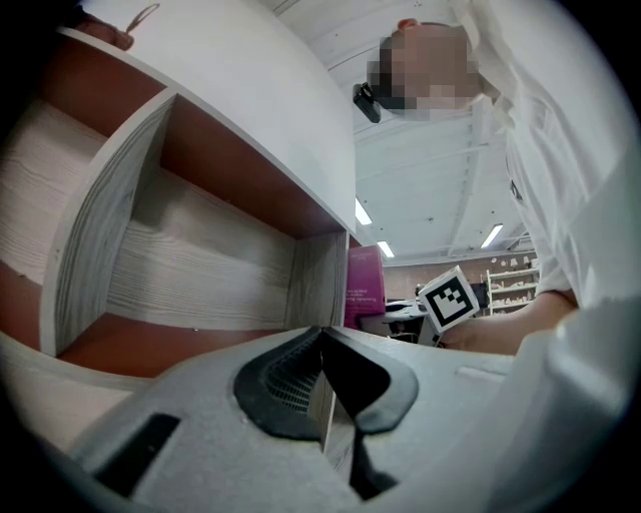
Relative to the camera, point (279, 143) sits at a depth of 34.3 cm.
From the lens, point (391, 145) is about 153.5 cm away.
Point (362, 132) has a depth from the camera of 143.1 cm.
Seen from the camera, point (311, 158) lies at a depth of 45.8 cm.
Between point (266, 315) and point (208, 254), the one that comes first in depth is point (208, 254).
